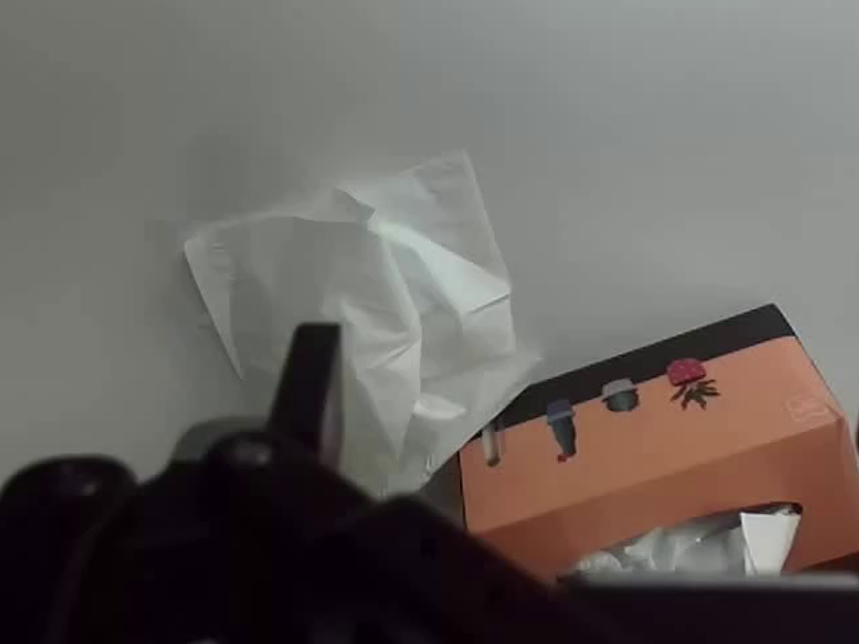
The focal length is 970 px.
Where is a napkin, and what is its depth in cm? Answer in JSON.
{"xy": [408, 306], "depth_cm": 60.4}
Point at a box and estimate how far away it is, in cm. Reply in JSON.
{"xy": [646, 426], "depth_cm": 61.3}
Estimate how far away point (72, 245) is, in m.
0.619
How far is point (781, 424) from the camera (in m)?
0.572
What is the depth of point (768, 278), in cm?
65.9
